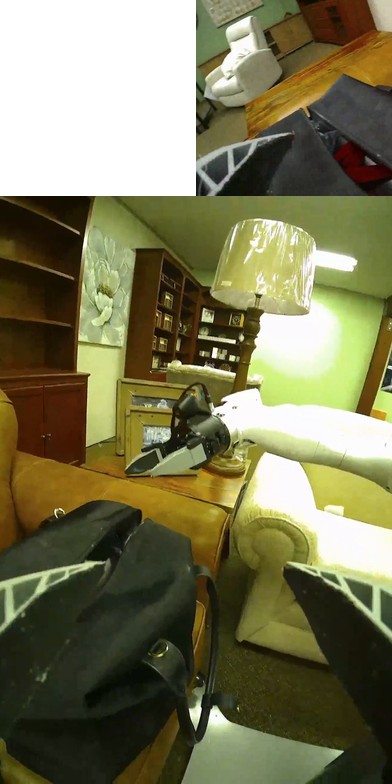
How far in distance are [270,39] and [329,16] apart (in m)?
1.571

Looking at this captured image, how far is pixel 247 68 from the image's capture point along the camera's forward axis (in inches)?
100.50

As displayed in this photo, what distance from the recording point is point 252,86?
2.622 meters

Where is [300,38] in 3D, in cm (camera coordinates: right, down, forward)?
(9.0, -124.3, 410.2)

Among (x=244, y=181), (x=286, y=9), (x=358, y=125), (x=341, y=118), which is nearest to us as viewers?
(x=244, y=181)

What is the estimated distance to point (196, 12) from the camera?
12.718ft

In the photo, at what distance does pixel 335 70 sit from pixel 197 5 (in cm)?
373.0

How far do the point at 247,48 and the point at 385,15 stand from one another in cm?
189.9

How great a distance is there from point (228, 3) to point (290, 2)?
121.3 centimetres

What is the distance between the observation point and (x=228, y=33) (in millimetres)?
2998

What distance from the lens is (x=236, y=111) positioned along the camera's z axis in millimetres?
2957

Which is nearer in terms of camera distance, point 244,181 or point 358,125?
point 244,181

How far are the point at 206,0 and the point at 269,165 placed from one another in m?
4.519

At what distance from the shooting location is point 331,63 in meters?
1.354

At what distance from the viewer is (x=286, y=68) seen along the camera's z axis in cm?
352.5

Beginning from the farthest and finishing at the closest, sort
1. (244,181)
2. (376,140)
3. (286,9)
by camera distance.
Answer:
(286,9)
(376,140)
(244,181)

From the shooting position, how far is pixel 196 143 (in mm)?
2768

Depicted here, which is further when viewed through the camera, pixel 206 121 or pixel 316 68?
pixel 206 121

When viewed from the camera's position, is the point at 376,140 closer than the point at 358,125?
Yes

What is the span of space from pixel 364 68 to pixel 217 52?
401.8 cm

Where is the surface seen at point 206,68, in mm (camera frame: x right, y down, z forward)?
(-1629, -534, 3879)

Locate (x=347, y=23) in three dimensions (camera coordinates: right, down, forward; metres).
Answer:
(0.680, -1.030, 2.537)

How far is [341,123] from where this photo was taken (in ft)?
0.956
